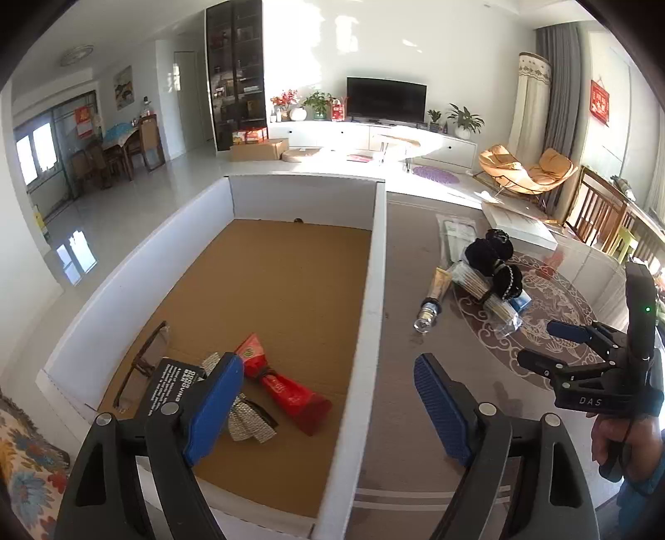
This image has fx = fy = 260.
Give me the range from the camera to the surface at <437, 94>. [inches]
~78.7in.
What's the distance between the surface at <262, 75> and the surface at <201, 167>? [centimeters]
~136.5cm.
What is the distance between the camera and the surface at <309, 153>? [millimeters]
~2487mm.
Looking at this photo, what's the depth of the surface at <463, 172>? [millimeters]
~2357mm.
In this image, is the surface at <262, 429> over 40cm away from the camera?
Nope.
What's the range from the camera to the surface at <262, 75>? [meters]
~2.139m.
